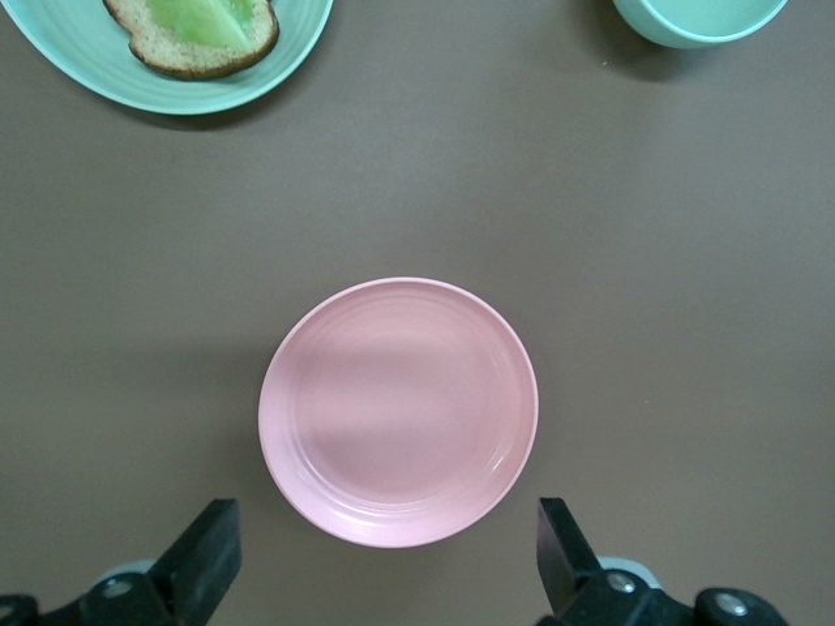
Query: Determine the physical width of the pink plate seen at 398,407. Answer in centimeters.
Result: 19.7 centimeters
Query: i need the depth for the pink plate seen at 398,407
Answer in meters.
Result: 0.380 meters
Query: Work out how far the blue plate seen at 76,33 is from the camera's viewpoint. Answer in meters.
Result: 0.309 meters
